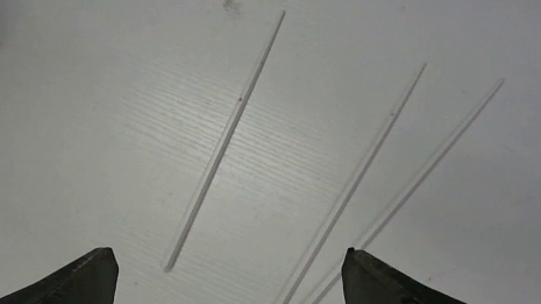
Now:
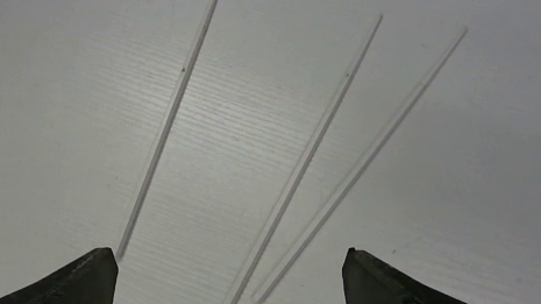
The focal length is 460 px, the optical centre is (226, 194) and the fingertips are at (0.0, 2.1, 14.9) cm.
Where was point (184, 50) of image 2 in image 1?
[241, 82]
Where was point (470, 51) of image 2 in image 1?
[507, 101]
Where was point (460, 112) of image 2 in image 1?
[495, 156]
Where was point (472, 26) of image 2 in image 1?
[510, 77]
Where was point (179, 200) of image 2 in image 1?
[229, 218]
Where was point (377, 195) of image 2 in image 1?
[415, 226]
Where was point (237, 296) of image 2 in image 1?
out of view
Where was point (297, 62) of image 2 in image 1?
[345, 99]
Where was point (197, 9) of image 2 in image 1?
[255, 46]
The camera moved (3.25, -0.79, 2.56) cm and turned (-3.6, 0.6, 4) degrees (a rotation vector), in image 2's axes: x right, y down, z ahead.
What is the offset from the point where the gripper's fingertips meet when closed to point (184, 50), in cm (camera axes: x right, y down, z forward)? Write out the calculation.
Match in image 1: (241, 82)
Lens distortion: small
Without the rotation = (241, 82) rotated by (3.6, -0.6, -4) degrees = (227, 50)
Parallax in x = 227 - 184 = 43 px
Pixels from centre = 227 - 226 = 1 px
Depth = (focal length · move right - pixels from centre · move ahead) / parallax = (460 · 3.25 - 1 · 2.56) / 43 = (1495 - 2.56) / 43 = 1492.44 / 43 = 34.7 cm
Right of the camera = (x - centre x) · depth / focal length = (184 - 226) · 34.7 / 460 = -3.2 cm
Down from the camera = (y - centre y) · depth / focal length = (50 - 194) · 34.7 / 460 = -10.9 cm
From the fingertips = (right, down, depth) - fingertips = (-3.2, -10.9, 34.7) - (0.0, 2.1, 14.9) = (-3.2, -13.0, 19.8) cm
Between the fingers? no
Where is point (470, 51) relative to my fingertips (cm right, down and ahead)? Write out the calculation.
Match in image 1: (507, 101)
Lens distortion: small
Without the rotation = (507, 101) rotated by (3.6, -0.6, -4) degrees = (497, 52)
Parallax in x = 497 - 470 = 27 px
Pixels from centre = 497 - 226 = 271 px
Depth = (focal length · move right - pixels from centre · move ahead) / parallax = (460 · 3.25 - 271 · 2.56) / 27 = (1495 - 693.76) / 27 = 801.24 / 27 = 29.7 cm
Right of the camera ≈ 16.0 cm
Down from the camera ≈ -9.3 cm
From the fingertips = (right, down, depth) - fingertips = (16.0, -9.3, 29.7) - (0.0, 2.1, 14.9) = (16.0, -11.4, 14.8) cm
Between the fingers? no
